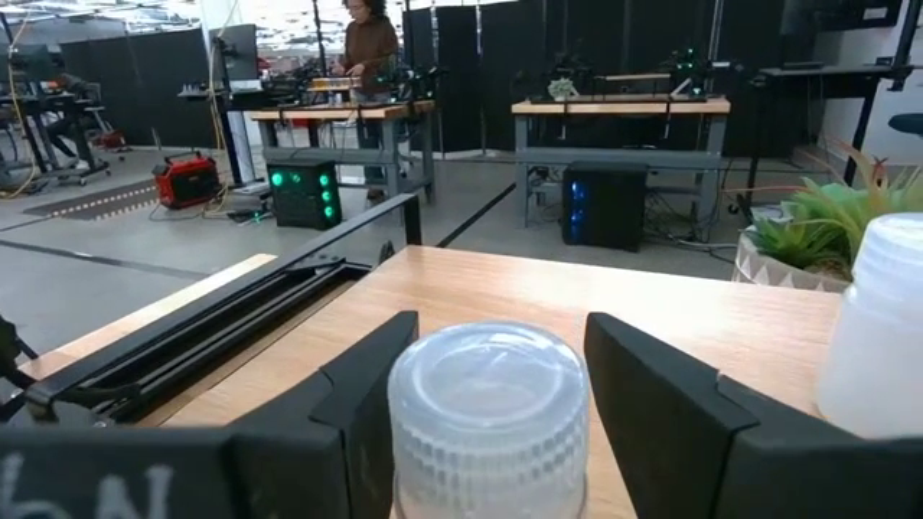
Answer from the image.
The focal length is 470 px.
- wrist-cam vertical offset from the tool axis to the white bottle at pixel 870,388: 2.3 centimeters down
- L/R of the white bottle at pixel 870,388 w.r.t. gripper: Right
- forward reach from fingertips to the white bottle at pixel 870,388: 1.2 centimeters
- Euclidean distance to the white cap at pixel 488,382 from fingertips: 3.1 centimeters
